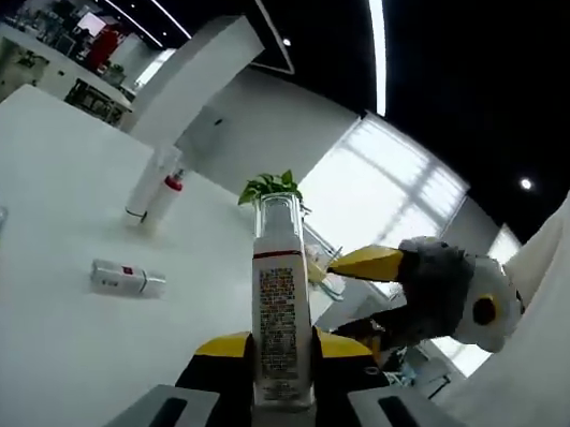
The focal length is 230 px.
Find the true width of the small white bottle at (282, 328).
Around 26 mm across.

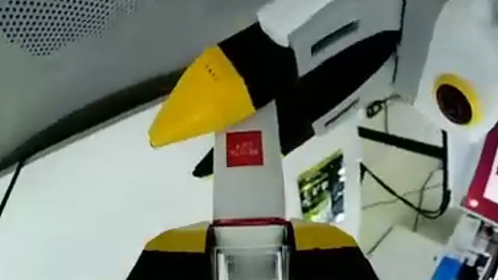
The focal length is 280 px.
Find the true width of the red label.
Around 15 mm across.

